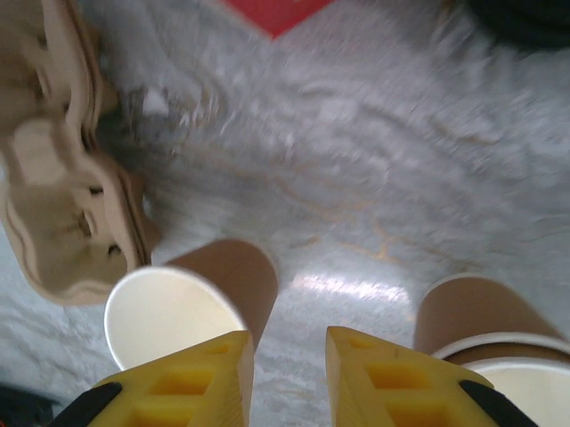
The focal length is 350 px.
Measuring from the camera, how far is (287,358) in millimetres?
276

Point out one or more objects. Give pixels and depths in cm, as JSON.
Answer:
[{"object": "grey marbled tabletop", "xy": [374, 178], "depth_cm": 22.3}, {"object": "carrier", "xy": [67, 218], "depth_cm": 26.5}]

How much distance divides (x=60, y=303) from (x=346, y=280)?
0.673 feet

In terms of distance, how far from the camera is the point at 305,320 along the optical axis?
0.862ft

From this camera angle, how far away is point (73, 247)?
10.60 inches

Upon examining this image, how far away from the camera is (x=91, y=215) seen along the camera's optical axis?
27.2 cm

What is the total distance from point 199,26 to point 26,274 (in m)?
0.214

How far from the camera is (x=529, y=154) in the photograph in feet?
0.644

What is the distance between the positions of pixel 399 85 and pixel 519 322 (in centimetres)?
14.0

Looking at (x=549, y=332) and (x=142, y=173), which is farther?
(x=142, y=173)

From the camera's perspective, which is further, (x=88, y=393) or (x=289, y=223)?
(x=289, y=223)

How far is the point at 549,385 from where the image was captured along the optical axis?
12.2cm

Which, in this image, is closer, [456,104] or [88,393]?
[88,393]

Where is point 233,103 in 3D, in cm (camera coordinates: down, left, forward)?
(-7.5, 3.6, 23.6)

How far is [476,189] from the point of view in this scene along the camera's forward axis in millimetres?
208

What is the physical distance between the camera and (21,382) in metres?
0.378

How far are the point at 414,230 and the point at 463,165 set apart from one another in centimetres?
5.0

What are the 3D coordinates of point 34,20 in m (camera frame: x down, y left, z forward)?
(-0.127, 0.165, 0.226)
